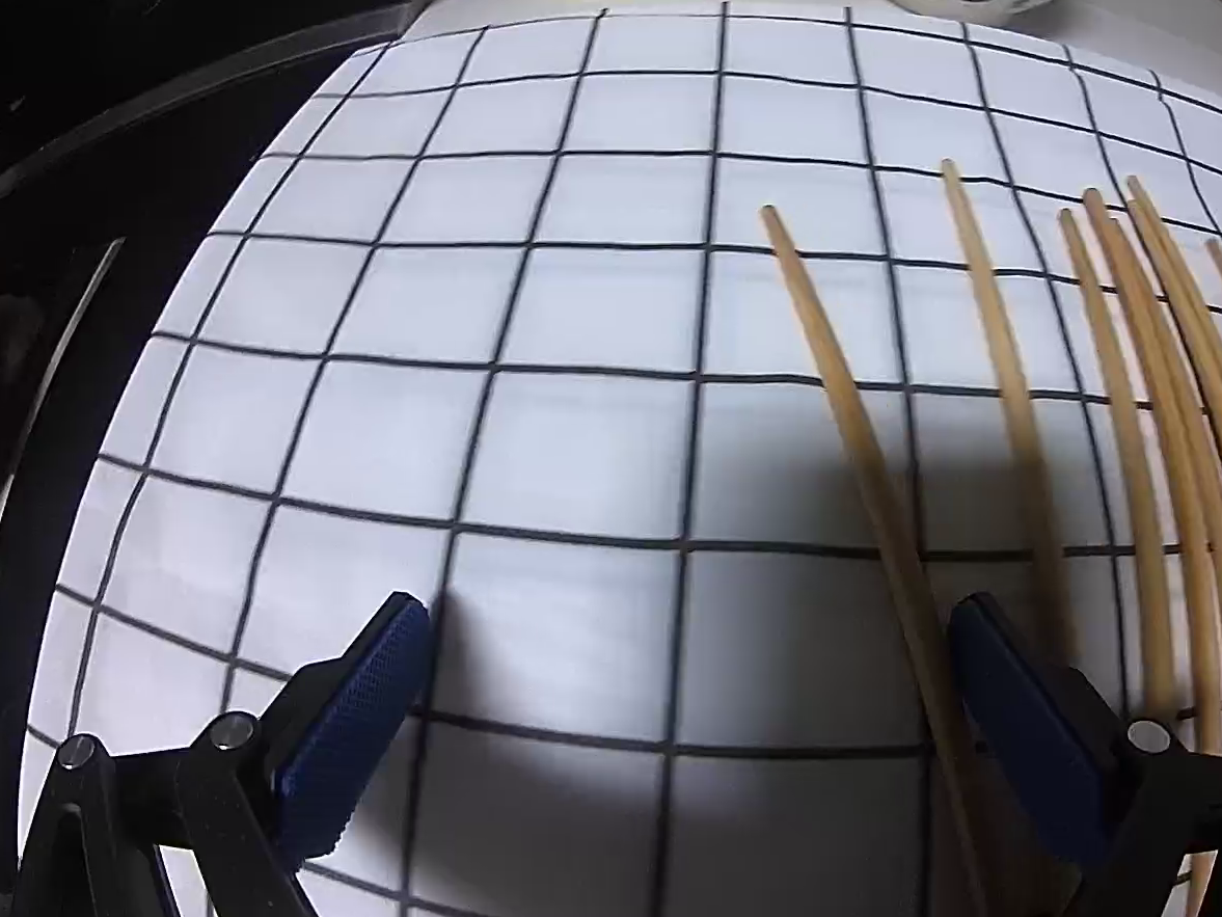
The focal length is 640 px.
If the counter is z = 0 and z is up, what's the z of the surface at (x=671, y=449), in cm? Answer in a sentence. It's 0.0 cm up.
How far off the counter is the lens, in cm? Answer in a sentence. It's 11.8 cm up.
